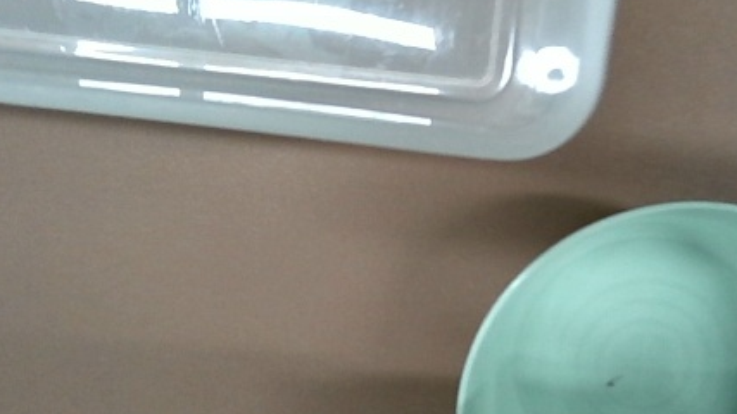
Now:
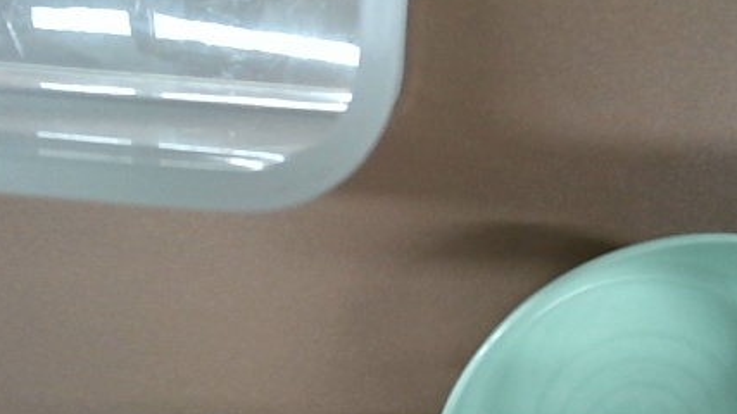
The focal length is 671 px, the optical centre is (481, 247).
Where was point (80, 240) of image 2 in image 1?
[255, 193]
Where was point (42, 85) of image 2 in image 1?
[234, 69]
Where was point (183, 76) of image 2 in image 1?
[344, 66]
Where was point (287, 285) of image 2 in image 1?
[416, 234]
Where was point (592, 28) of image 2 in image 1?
[669, 38]
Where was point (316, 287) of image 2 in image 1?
[439, 236]
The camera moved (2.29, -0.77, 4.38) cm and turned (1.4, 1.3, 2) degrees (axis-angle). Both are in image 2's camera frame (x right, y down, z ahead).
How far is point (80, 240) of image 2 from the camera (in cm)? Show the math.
In image 1: (255, 193)
Lens distortion: small
Without the rotation = (255, 193) rotated by (-1.4, -1.3, -2) degrees = (237, 217)
Shift in x = 237 - 80 = 157 px
Pixels from centre = 237 - 481 = -244 px
Depth = (focal length * move right - pixels from centre * move ahead) / shift = (671 * 2.29 - (-244) * 4.38) / 157 = (1536.59 - (-1068.72)) / 157 = 2605.31 / 157 = 16.6 cm
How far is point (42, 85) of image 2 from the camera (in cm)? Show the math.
In image 1: (234, 69)
Lens distortion: small
Without the rotation = (234, 69) rotated by (-1.4, -1.3, -2) degrees = (212, 94)
Shift in x = 212 - 42 = 170 px
Pixels from centre = 212 - 481 = -269 px
Depth = (focal length * move right - pixels from centre * move ahead) / shift = (671 * 2.29 - (-269) * 4.38) / 170 = (1536.59 - (-1178.22)) / 170 = 2714.81 / 170 = 16.0 cm
